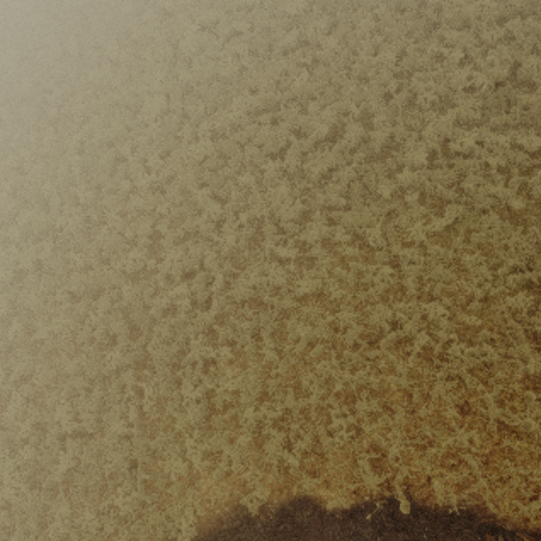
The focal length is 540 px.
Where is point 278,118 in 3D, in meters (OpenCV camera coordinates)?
(0.16, -4.39, 15.49)

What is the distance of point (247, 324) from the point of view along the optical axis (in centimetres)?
1313

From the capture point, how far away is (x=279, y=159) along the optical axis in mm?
14684

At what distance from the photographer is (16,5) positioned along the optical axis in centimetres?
2212

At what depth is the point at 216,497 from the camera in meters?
12.2

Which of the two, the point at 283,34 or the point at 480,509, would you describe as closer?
the point at 480,509

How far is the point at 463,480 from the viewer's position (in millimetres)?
11166

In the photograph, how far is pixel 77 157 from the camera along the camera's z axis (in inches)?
674

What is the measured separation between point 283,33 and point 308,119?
3577mm

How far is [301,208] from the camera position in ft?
46.1

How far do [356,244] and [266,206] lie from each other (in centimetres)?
258

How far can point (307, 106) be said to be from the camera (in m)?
15.5

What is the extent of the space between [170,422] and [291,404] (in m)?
3.02

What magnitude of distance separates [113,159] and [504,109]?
426 inches

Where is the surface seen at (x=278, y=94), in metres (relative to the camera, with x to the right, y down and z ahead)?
(0.17, -5.13, 15.60)

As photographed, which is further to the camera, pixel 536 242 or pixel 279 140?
pixel 279 140

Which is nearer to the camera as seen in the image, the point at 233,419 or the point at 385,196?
the point at 233,419

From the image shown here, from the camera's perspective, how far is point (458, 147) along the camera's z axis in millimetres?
13235

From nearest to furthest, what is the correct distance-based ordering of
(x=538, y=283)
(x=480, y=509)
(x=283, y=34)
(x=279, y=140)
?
(x=480, y=509)
(x=538, y=283)
(x=279, y=140)
(x=283, y=34)

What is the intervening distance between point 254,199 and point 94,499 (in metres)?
8.27

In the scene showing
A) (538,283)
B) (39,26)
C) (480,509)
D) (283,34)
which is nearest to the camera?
(480,509)

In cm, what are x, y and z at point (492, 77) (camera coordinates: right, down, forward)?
(516, -469, 1378)

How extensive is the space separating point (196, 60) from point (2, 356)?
10.9 metres
